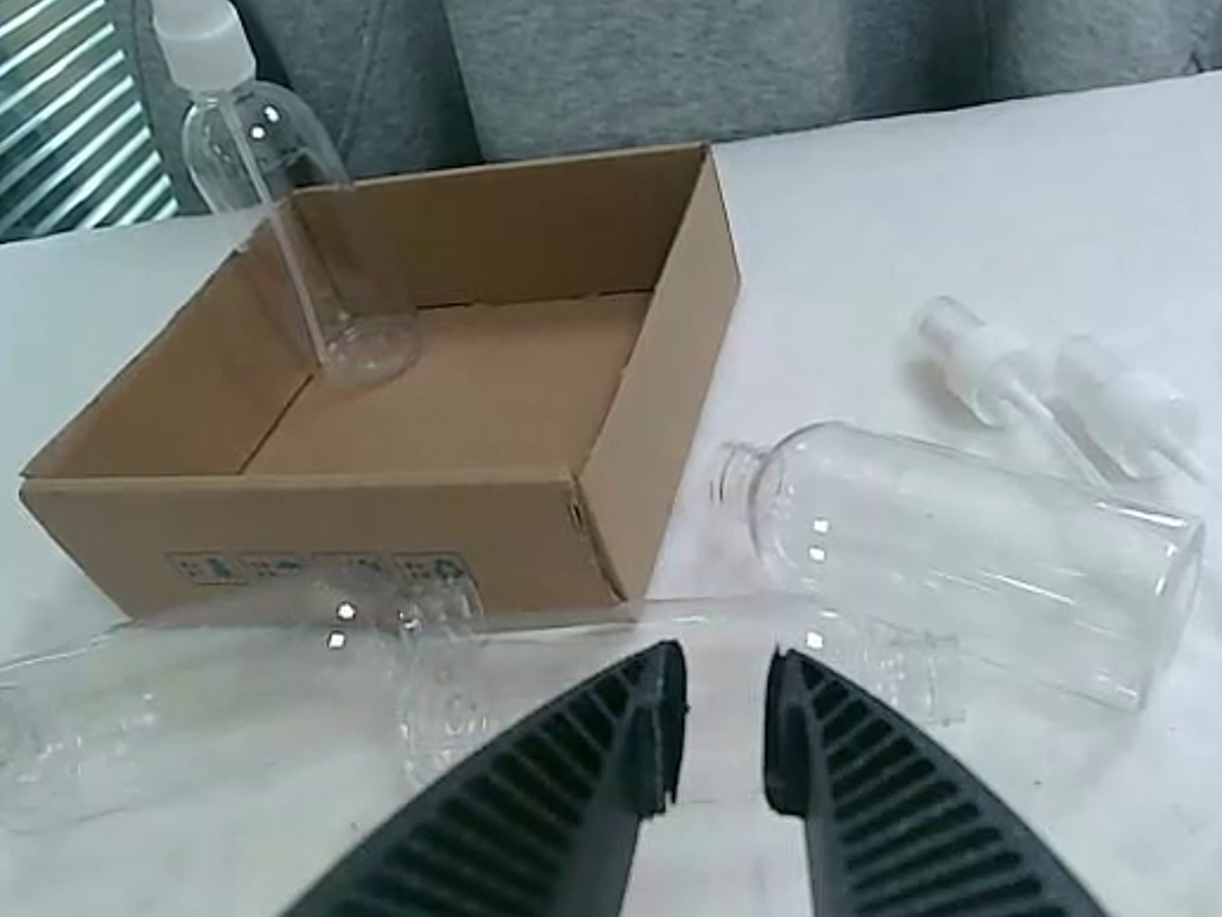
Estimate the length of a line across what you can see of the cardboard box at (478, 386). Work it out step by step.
Real span ≈ 18.3 cm
Edge pixels: (84, 408), (711, 374)
Span in the image = sqrt((711 - 84)^2 + (408 - 374)^2) = 628 px
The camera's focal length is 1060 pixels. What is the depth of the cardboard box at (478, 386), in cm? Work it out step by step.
Depth = focal length * real span / span in the image = 1060 * 18.3 / 628 = 30.9 cm
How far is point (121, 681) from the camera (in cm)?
29.2
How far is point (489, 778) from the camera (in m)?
0.11
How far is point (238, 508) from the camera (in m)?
0.27
